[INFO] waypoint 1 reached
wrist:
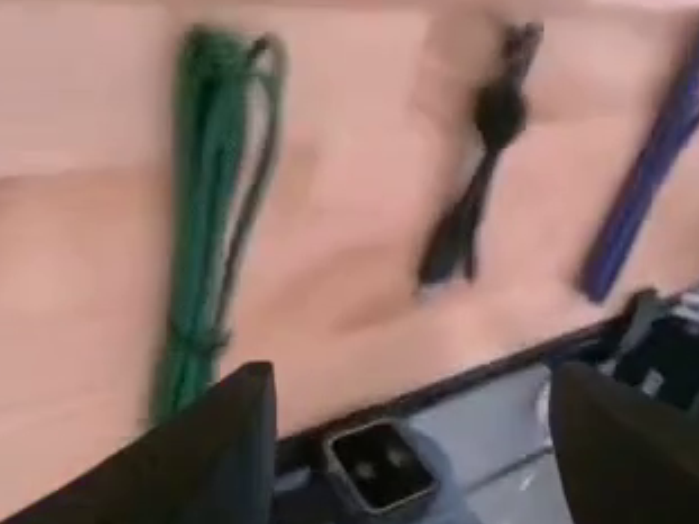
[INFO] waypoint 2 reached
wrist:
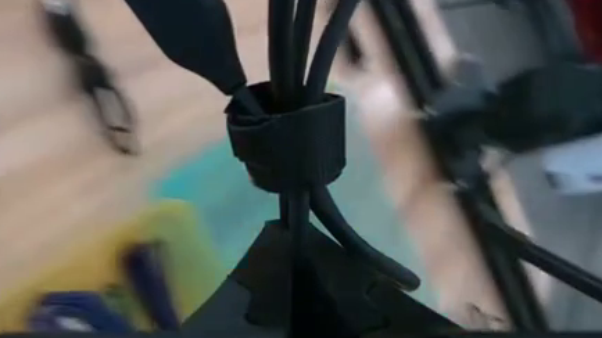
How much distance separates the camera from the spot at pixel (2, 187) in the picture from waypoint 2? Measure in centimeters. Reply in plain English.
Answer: It's 24.8 centimetres away.
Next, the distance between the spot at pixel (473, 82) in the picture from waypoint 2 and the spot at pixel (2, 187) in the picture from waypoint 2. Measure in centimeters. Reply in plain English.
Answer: My estimate is 62.2 centimetres.
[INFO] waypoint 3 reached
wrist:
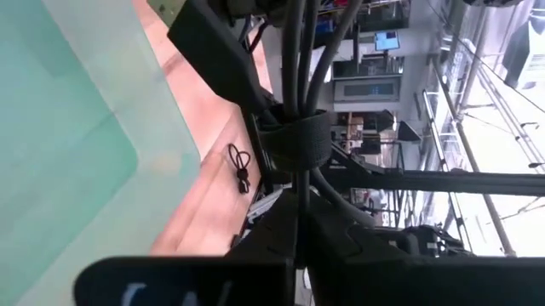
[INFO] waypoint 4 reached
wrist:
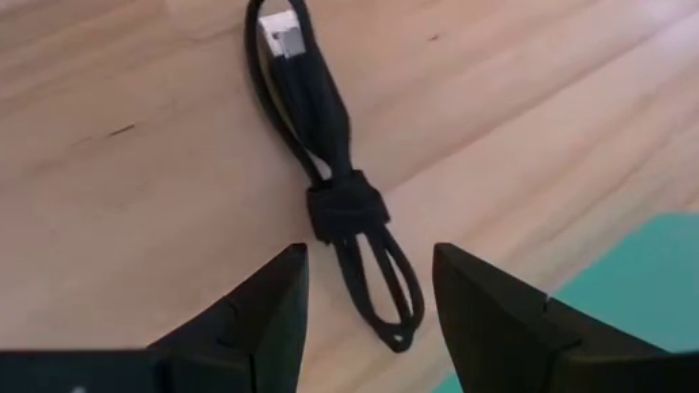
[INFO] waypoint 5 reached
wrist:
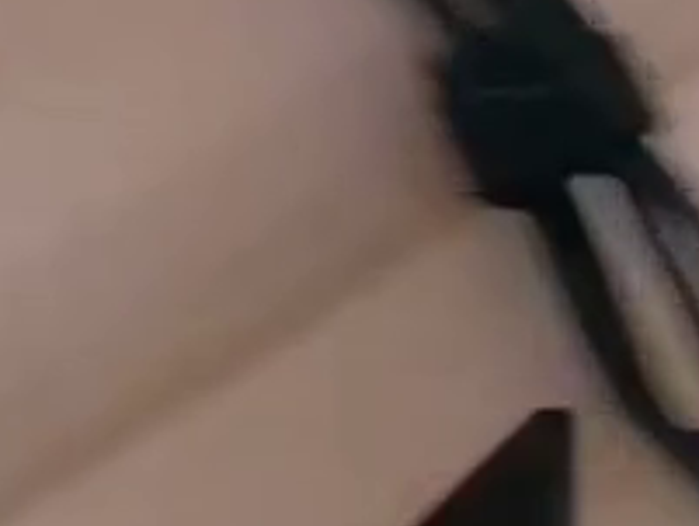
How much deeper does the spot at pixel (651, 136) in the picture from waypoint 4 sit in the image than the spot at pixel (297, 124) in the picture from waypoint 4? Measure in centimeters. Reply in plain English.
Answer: Roughly 9.0 centimetres farther from the camera.
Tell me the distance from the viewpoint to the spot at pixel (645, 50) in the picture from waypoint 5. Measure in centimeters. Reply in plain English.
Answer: 13.3 centimetres, roughly.
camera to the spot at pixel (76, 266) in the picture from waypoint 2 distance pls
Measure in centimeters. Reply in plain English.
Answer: 27.0 centimetres from the camera.
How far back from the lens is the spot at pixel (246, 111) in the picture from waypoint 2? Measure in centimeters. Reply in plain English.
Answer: I'd estimate 9.3 centimetres.
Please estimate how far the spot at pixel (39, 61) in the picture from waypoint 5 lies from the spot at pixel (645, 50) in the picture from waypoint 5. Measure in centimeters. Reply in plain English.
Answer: 6.8 centimetres
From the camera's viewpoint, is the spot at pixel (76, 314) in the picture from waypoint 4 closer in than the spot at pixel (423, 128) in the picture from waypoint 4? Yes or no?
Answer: yes
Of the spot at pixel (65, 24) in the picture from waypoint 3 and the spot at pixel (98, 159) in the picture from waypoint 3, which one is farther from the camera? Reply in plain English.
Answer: It's the spot at pixel (98, 159) in the picture from waypoint 3.
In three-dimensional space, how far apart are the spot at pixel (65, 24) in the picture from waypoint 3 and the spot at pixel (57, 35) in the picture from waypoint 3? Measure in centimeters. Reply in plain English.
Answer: It's about 1.1 centimetres.
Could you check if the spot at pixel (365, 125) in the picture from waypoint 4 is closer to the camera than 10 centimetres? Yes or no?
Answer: no
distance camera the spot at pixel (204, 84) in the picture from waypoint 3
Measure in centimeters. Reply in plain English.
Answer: The camera is 40.3 centimetres from the spot at pixel (204, 84) in the picture from waypoint 3.
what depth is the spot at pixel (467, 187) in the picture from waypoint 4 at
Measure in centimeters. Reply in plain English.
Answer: About 16.9 centimetres from the camera.
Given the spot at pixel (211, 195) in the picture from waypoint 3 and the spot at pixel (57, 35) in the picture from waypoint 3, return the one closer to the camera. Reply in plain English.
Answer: Pretty sure it's the spot at pixel (57, 35) in the picture from waypoint 3.
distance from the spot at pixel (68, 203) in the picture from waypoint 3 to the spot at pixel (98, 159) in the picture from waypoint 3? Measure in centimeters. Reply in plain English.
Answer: Looks like 4.3 centimetres.
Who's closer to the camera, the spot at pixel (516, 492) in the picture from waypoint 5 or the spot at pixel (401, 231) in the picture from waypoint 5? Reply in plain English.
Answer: The spot at pixel (516, 492) in the picture from waypoint 5 is in front.
